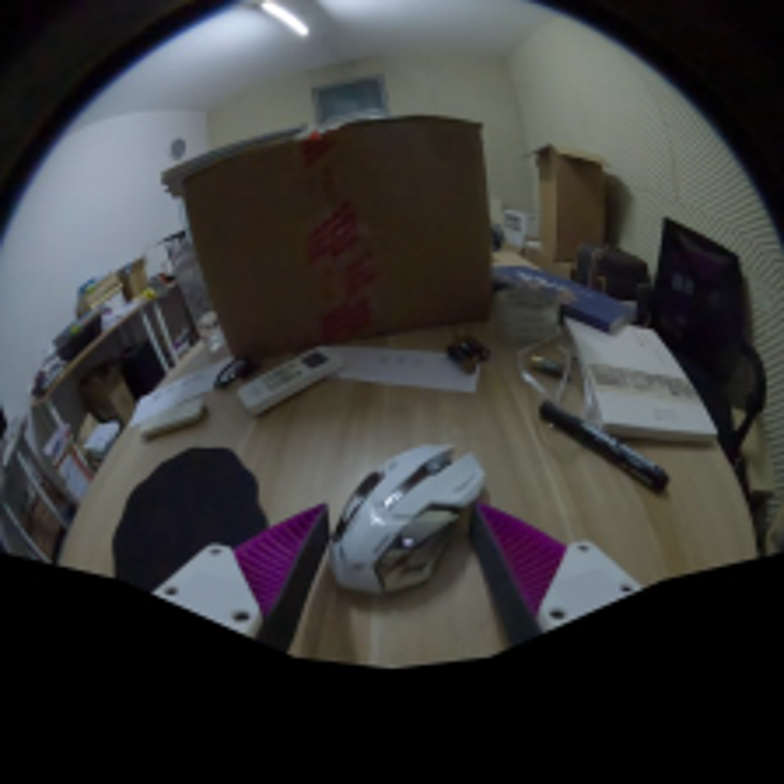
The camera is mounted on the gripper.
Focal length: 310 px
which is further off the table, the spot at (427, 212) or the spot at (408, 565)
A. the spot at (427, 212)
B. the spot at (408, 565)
A
